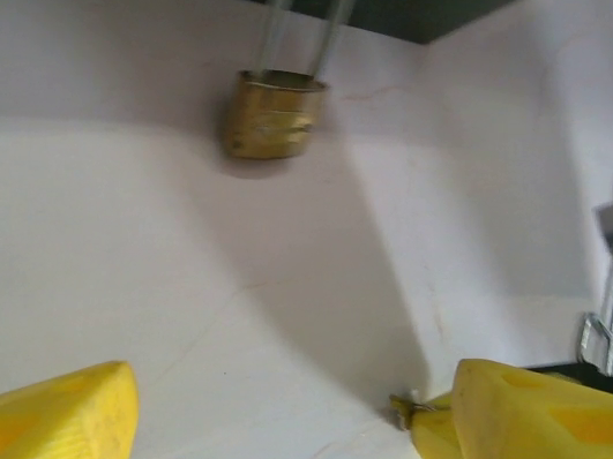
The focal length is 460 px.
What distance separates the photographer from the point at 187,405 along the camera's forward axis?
133mm

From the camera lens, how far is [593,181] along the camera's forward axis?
34.5 centimetres

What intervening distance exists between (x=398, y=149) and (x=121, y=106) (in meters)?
0.122

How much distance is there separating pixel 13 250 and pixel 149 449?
65 mm

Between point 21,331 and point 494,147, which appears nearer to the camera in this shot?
point 21,331

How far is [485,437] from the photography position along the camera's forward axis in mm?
83

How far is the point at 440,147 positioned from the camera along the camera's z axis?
226 millimetres

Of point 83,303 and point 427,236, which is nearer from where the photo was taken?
point 83,303

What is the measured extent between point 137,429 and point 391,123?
15.5cm

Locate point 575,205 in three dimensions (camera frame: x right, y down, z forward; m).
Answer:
(0.186, -0.017, 0.320)

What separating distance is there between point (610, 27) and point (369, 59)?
1.098 ft

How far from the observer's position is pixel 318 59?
0.174 m

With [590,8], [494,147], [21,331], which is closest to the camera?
[21,331]

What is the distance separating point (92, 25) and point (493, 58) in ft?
0.749

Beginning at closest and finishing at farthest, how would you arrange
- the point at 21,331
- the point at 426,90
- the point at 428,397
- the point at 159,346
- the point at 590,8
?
the point at 21,331 < the point at 159,346 < the point at 428,397 < the point at 426,90 < the point at 590,8

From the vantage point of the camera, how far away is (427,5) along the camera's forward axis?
0.592ft

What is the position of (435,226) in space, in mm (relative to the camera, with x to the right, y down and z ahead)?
(61, -2, 217)

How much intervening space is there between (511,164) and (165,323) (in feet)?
0.728

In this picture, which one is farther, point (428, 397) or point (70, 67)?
point (428, 397)

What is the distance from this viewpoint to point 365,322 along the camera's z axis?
182 millimetres

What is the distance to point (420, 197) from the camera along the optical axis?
0.695 feet

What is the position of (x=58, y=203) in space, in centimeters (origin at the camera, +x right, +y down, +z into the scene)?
(-6.5, -0.7, 11.5)

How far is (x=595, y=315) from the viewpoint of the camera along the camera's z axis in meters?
0.320
